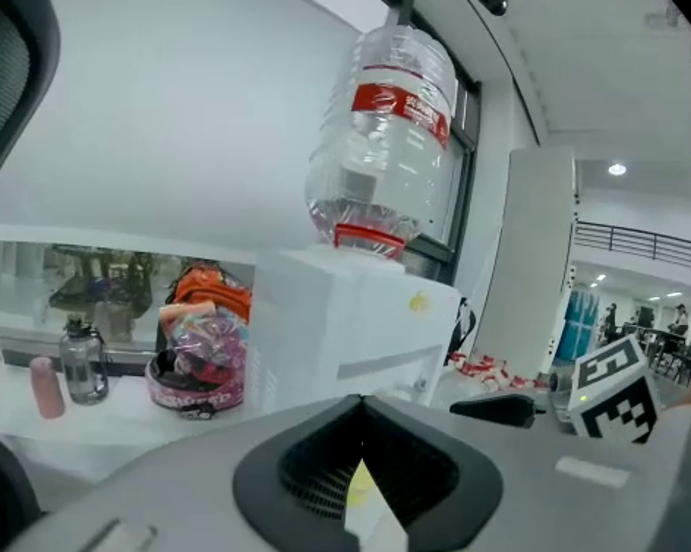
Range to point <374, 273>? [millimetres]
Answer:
Approximately 228 millimetres.
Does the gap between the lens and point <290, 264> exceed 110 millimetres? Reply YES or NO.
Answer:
YES
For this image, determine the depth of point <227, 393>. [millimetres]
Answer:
481 millimetres.
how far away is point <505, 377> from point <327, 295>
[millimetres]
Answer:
Around 982 millimetres.
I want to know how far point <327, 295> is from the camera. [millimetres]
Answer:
204 millimetres or so.
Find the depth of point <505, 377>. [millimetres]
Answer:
754 millimetres, roughly.
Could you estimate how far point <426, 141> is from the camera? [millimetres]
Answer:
I'd estimate 295 millimetres.
